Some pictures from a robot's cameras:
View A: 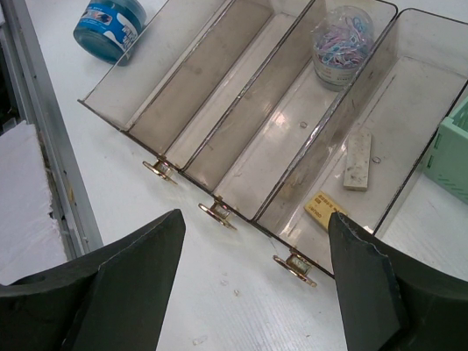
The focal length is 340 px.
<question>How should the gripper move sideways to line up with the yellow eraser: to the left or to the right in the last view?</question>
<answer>right</answer>
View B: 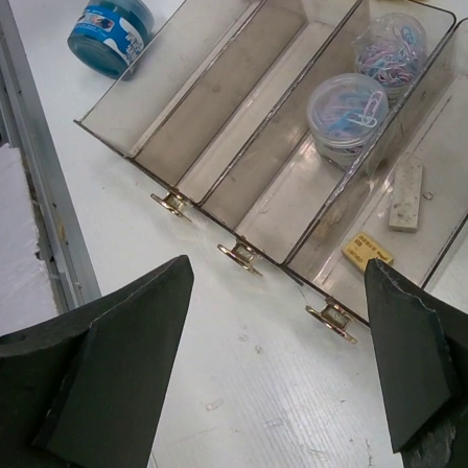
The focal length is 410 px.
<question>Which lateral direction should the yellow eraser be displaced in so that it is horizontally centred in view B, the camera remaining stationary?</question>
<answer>left</answer>
